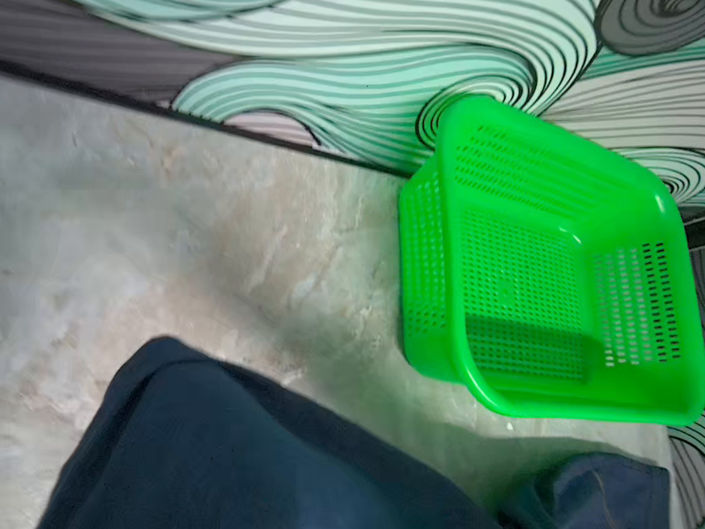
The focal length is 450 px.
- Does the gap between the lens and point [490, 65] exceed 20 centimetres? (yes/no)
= Yes.
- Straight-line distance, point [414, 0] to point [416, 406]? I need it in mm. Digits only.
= 322
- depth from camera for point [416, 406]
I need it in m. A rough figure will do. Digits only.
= 0.46
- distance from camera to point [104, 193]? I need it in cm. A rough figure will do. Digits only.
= 32
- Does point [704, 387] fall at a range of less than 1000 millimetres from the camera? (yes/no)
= Yes.
